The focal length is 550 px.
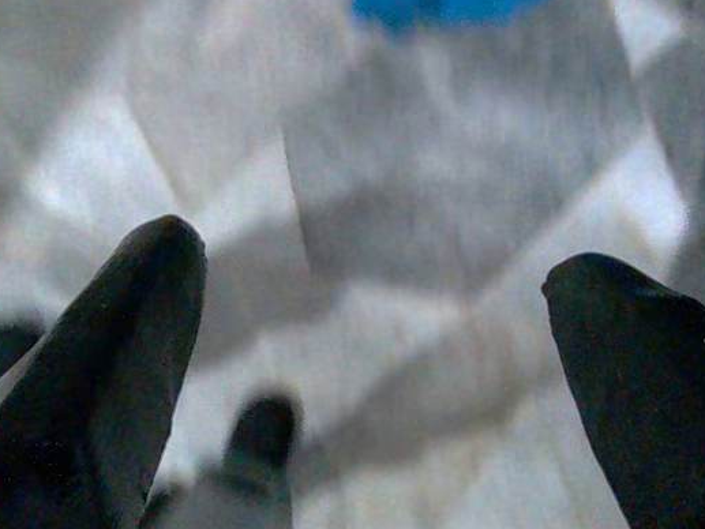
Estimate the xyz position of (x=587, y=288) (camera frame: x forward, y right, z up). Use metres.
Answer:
(0.094, 0.039, -0.004)

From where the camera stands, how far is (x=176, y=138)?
0.660 metres

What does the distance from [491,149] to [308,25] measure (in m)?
0.275

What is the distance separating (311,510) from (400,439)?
0.424 feet

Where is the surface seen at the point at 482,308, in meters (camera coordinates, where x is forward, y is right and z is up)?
(0.667, 0.154, -0.053)

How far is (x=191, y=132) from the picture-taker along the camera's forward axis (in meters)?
0.662

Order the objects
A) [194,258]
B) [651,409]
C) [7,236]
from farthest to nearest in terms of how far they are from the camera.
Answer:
[7,236] → [194,258] → [651,409]

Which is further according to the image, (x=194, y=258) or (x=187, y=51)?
(x=187, y=51)

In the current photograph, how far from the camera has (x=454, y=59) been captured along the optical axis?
0.693 metres

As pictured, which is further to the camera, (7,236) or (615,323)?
(7,236)

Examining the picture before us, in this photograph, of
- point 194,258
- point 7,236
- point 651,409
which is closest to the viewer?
point 651,409

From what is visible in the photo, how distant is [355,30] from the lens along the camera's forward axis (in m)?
0.688

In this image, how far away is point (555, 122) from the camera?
695mm

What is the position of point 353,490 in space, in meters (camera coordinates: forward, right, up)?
(0.637, 0.001, -0.259)

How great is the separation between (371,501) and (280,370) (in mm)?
183

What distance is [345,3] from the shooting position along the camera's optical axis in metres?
0.692

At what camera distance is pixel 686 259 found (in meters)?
0.695

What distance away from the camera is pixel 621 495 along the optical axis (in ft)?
0.271

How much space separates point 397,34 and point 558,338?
2.019 ft

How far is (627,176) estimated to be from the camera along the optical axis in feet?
2.289

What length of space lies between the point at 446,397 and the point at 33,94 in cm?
61.5

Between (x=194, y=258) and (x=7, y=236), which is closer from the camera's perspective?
(x=194, y=258)

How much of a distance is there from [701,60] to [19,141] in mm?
857
